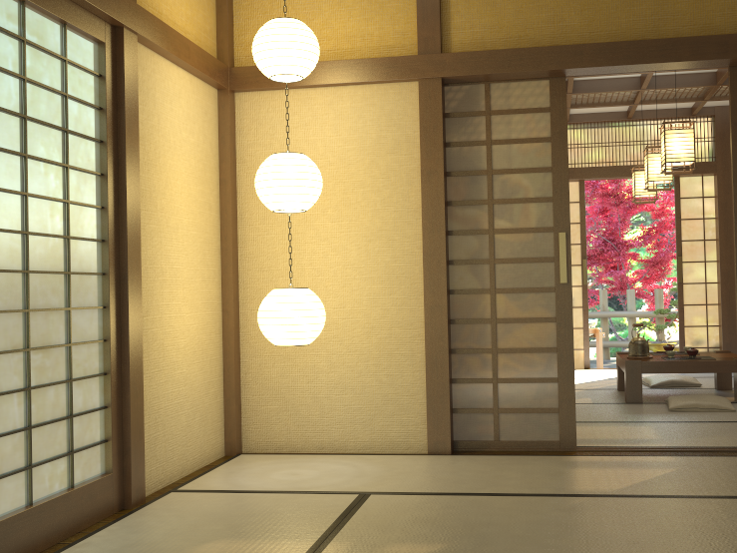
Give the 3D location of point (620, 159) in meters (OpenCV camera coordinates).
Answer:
(2.95, -1.37, 10.23)

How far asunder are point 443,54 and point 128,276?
90.4 inches

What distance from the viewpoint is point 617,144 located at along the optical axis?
33.6 ft

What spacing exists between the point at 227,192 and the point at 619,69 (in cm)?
245

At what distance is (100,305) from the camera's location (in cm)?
403

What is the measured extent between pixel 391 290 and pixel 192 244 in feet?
3.92

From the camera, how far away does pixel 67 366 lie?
3.75 m

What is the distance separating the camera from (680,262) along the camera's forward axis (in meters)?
10.1

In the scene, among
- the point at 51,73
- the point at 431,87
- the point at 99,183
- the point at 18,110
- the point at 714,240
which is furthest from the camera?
the point at 714,240

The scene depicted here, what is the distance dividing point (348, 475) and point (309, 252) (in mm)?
1443

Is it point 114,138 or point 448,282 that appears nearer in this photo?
point 114,138

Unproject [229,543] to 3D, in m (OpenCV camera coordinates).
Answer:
(-0.54, 1.03, 3.46)

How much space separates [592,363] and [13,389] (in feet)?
32.5

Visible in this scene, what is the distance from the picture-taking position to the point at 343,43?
540cm

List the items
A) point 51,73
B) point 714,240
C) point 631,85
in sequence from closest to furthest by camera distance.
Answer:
point 51,73 → point 631,85 → point 714,240

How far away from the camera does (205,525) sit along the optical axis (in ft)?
12.3

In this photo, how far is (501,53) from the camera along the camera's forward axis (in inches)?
202

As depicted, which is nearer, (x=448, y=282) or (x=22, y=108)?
(x=22, y=108)

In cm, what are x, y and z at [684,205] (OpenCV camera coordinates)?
(370, -83, 1018)

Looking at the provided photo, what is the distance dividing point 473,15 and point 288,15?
1.14 m

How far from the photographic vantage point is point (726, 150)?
9.90 meters

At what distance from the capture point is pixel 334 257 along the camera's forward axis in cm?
540

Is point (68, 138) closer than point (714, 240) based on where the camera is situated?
Yes
